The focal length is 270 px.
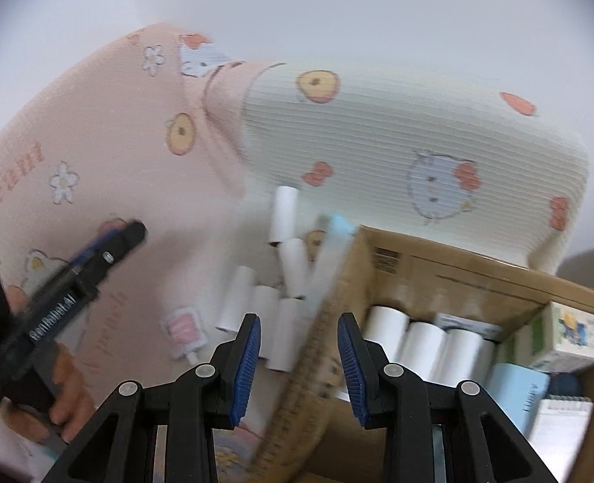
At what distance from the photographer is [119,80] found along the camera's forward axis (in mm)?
274

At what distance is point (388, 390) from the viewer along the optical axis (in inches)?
2.78

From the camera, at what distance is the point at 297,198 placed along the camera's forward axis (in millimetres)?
437

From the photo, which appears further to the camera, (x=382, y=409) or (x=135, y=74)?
(x=135, y=74)

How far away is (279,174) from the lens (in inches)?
16.45

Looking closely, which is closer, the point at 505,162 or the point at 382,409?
the point at 382,409

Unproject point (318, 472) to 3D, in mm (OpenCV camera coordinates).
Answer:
(29, 299, 243)

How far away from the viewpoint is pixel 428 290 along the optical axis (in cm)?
21.9

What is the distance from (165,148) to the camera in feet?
1.207

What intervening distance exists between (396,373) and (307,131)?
1.087ft

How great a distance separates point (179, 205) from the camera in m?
0.403

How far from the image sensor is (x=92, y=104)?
0.252 metres

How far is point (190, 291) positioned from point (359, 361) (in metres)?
0.400

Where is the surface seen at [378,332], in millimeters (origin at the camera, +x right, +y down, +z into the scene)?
(84, 93, 252)

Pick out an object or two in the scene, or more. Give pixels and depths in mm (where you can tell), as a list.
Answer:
- cream pillow [404,131]: 282 mm
- small pink packet [186,332]: 396 mm
- cardboard box [489,261]
- notebook [559,424]
- green-and-white carton [572,334]
- pale blue box [516,395]

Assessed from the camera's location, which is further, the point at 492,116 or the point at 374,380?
the point at 492,116

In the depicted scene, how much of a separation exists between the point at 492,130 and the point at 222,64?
0.432 metres

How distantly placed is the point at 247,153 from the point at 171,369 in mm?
386
